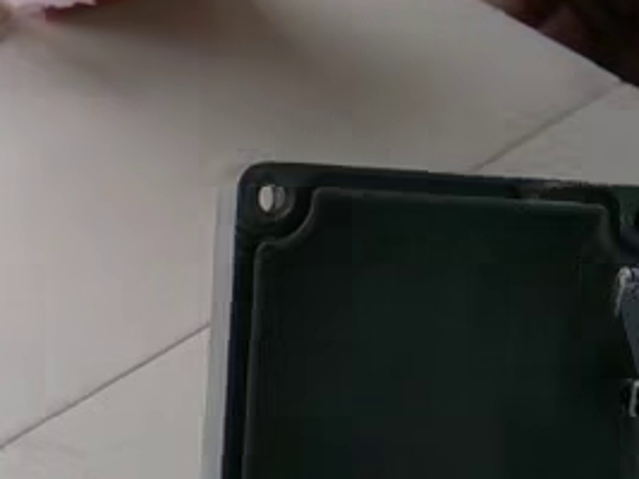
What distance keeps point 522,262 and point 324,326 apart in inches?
0.96

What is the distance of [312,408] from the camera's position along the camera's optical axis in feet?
0.376

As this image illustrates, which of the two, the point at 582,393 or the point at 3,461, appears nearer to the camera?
the point at 582,393

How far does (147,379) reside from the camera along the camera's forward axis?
0.332 metres

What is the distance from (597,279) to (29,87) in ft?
1.314

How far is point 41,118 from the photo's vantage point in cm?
44.8

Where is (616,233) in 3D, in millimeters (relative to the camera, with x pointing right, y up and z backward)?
(35, 1, -118)

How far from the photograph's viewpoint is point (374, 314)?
110mm

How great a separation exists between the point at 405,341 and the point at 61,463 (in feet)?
0.685

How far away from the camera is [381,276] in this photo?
0.109 m

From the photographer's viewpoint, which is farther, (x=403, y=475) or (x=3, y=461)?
(x=3, y=461)

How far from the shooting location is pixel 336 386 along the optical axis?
115 mm

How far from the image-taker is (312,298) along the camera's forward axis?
0.367 feet

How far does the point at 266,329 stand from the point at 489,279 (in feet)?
0.087

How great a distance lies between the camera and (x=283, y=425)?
0.373 feet

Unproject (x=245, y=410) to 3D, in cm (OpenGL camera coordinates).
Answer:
(-0.9, -2.0, -11.3)

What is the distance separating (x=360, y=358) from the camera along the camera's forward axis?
0.378ft

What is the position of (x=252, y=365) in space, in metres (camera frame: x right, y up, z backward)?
(-0.008, -0.015, -0.114)

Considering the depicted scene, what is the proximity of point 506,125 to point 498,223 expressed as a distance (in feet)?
1.425
